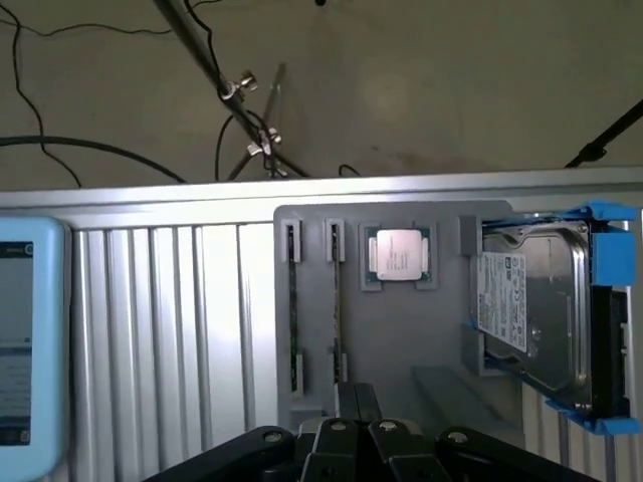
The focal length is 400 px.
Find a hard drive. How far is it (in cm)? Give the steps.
Location: (550, 325)
Edges: (548, 222), (554, 401)
Size in the image = √((554 − 548)² + (401 − 222)²) = 179 px
Real size ≈ 10.1 cm
Depth = focal length × real size / size in the image = 400 × 10.1 / 179 = 22.6 cm
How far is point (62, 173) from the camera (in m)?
1.208
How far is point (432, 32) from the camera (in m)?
1.235
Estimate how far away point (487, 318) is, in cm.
30.1
